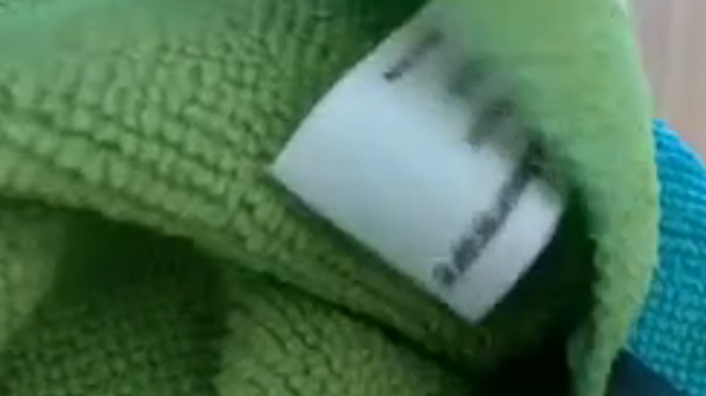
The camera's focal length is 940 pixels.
(1) How far is the small white tag at (403,163) from me, looking through this camera? Use a full sentence.
Solution: The small white tag at (403,163) lies at roughly 85 mm from the camera.
(2) Grasp planning: width of the small white tag at (403,163)? Use a full sentence.
Solution: The small white tag at (403,163) measures 24 mm across.
